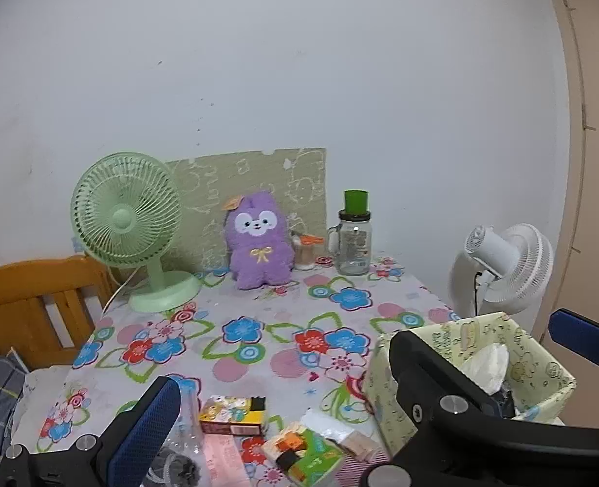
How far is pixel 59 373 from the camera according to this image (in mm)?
461

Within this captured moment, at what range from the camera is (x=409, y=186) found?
79.5 cm

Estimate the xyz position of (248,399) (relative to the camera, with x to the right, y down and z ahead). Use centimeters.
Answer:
(-6.2, 18.2, 31.8)

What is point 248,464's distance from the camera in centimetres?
24.7

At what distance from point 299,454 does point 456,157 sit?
0.866 metres

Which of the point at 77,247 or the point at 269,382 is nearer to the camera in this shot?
the point at 269,382

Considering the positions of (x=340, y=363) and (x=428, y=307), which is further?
(x=428, y=307)

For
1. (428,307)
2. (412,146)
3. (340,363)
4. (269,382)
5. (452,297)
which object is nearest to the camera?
(269,382)

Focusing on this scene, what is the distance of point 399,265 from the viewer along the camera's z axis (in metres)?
0.720

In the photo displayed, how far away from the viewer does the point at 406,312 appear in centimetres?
52.1

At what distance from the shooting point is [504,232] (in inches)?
31.30

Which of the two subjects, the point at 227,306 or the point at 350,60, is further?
the point at 350,60

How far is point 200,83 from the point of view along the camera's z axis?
0.610 m

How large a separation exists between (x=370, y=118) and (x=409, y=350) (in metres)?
0.739

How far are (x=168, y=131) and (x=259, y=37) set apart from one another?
0.313 m

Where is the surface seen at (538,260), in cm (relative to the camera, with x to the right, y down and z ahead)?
(64.0, 1.4, 61.8)

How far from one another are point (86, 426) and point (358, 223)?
62.4 centimetres

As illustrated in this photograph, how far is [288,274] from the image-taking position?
0.647 m

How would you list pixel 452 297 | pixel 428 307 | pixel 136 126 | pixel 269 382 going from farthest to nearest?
pixel 452 297 > pixel 136 126 > pixel 428 307 > pixel 269 382

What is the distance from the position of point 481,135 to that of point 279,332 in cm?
84.5

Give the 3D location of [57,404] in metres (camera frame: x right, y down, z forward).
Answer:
(-0.375, 0.223, 0.294)

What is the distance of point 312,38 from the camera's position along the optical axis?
24.51 inches

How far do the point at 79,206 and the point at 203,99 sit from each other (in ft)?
1.212
